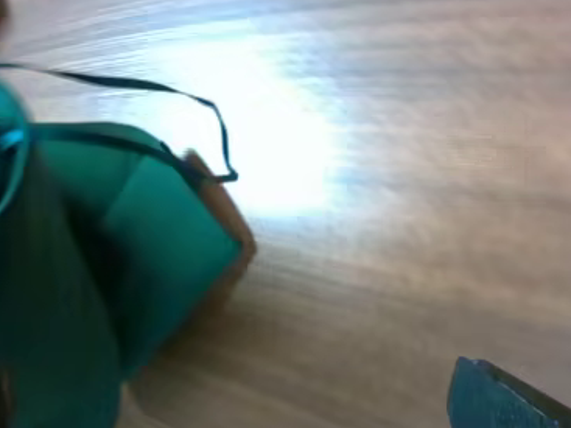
Query: As seen in the photo, which lies farther from the camera: point 164,329 or point 428,134?
Result: Point 164,329.
Query: Has point 553,171 got more than 20 inches of space between it and the camera?
Result: No.
Query: How far does point 330,193 lie from the point of view of this shot in inches?
Result: Around 11.5 inches.
Query: From the camera, how far is point 353,10 in inches?
Result: Around 11.3 inches.
Query: What is the distance between the camera and point 385,419 in inches?
Result: Around 10.8 inches.
Query: How far does point 266,106 lie from the point of view of this shot in inches?
Result: Around 12.3 inches.
